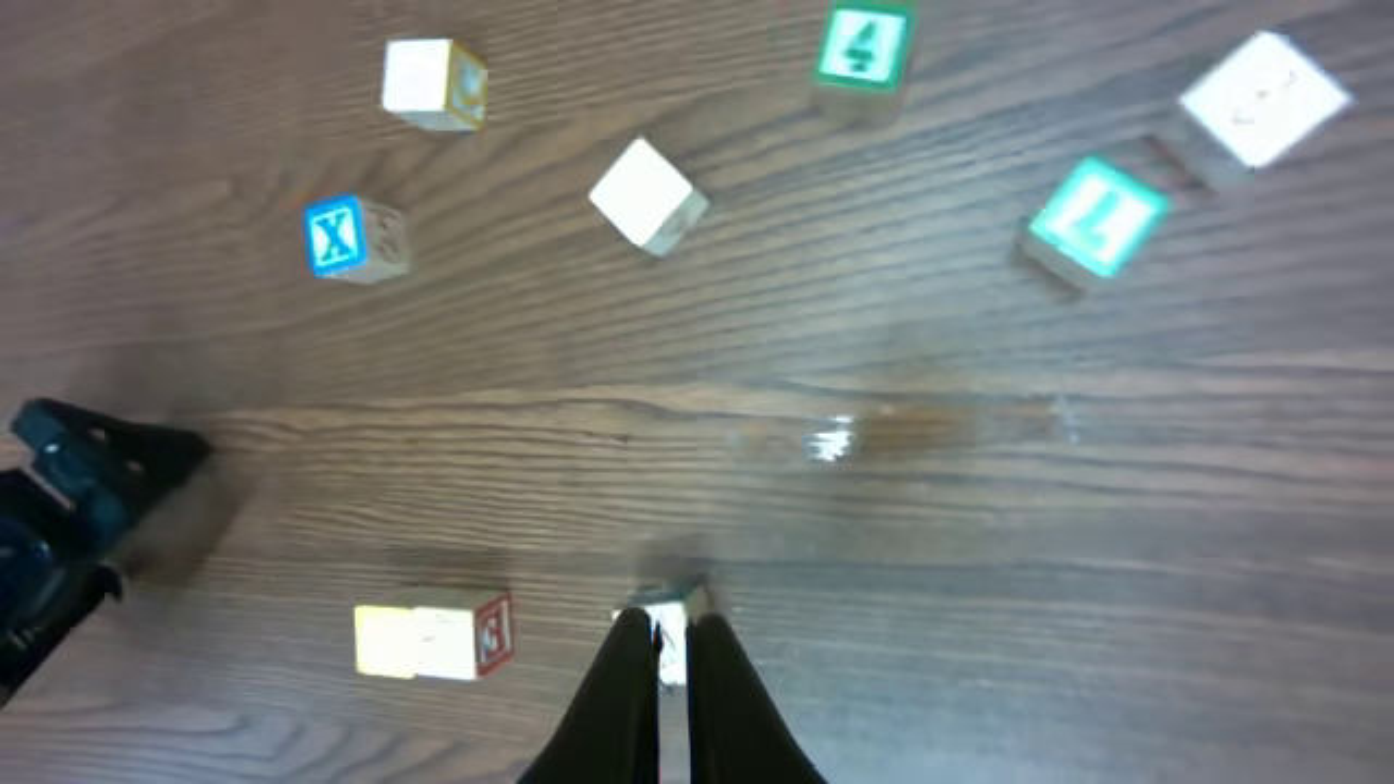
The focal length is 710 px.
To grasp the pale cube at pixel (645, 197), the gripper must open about 38mm.
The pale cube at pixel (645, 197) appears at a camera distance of 268mm.
